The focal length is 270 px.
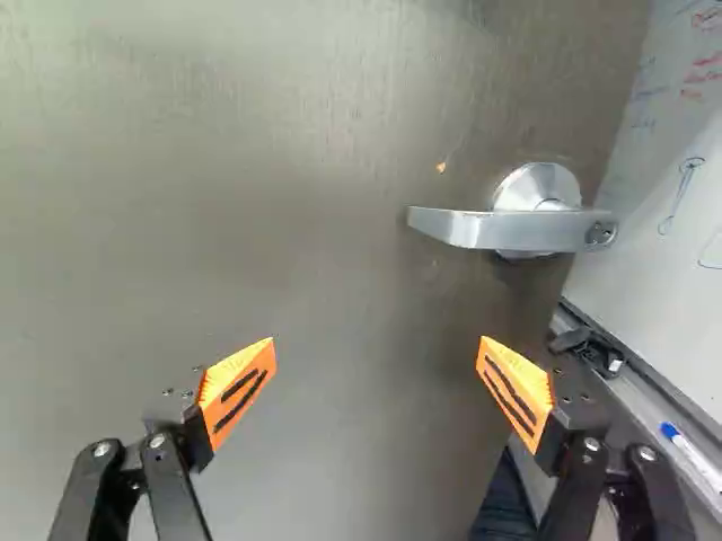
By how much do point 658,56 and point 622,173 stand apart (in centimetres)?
25.6

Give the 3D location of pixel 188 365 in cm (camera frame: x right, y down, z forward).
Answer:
(-16.0, 7.3, 23.4)

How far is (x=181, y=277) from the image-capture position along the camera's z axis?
0.21 meters

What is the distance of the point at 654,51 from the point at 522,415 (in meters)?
0.94

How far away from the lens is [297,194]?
0.20m

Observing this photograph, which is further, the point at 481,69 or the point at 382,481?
the point at 382,481

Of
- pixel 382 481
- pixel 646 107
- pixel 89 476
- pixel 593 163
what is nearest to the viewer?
pixel 89 476

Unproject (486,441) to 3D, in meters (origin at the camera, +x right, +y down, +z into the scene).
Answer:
(0.157, 0.219, 0.367)

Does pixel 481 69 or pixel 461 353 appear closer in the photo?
pixel 481 69

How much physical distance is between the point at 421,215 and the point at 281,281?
0.414 feet

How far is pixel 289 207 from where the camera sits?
20.7 centimetres

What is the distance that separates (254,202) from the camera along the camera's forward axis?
20.1cm

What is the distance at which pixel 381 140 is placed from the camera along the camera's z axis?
0.672 ft

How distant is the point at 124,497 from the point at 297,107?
0.23 m

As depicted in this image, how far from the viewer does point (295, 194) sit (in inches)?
8.05

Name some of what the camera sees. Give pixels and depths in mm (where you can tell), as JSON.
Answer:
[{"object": "whiteboard", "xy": [685, 170]}, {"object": "lever handle", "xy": [485, 231], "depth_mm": 173}]

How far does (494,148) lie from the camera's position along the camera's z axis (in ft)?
0.75

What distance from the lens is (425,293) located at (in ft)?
0.86
